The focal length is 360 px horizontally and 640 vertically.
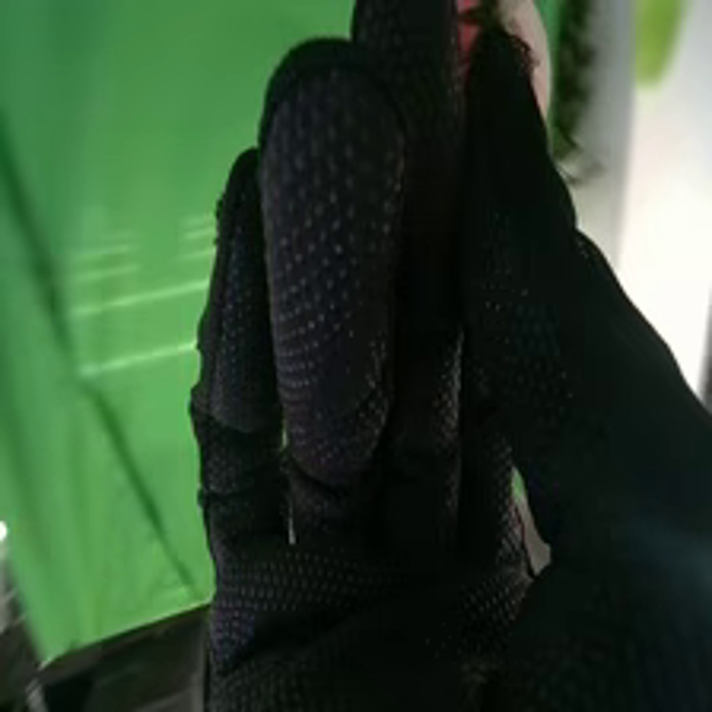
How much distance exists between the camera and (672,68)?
7.426 ft

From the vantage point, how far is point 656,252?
101.28 inches

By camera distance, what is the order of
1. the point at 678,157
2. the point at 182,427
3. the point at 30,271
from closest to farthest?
the point at 30,271
the point at 182,427
the point at 678,157

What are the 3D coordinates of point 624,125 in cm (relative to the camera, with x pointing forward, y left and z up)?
(253.3, -188.7, 91.5)

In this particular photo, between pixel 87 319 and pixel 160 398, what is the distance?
0.24 meters

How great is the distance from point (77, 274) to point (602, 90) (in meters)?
3.17

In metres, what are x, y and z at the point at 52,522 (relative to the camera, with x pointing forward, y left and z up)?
(1.137, 0.981, -0.304)

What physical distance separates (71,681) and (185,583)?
1695mm

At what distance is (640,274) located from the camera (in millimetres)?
2677

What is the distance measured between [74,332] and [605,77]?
3209 millimetres

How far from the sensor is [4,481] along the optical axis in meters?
1.07

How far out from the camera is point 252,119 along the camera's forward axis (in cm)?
108.3

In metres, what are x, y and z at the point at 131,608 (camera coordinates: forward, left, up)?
(1.276, 0.816, -0.514)

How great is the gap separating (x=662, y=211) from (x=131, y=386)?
10.528 ft

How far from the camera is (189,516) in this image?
4.256 ft

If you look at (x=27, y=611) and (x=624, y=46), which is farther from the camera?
(x=624, y=46)

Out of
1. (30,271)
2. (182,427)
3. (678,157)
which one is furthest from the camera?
(678,157)

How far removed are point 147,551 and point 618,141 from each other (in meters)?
3.21

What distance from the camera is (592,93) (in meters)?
2.65

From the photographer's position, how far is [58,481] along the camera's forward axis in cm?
112.2

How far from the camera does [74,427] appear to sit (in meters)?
1.11

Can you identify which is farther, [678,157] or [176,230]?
[678,157]
